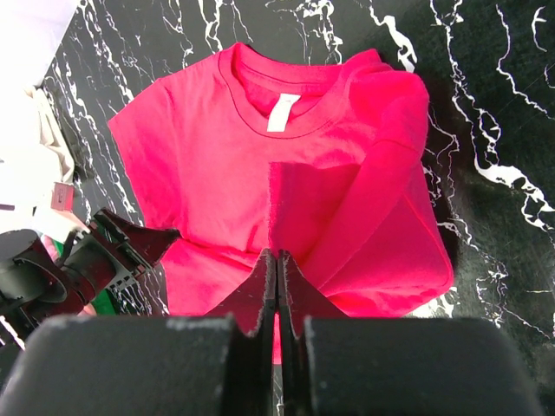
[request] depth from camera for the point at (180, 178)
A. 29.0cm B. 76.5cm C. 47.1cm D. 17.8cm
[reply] C
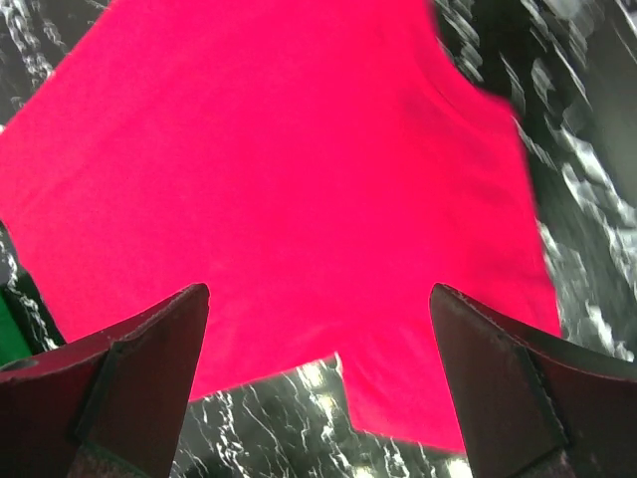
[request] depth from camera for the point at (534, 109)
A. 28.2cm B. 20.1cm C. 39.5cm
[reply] A
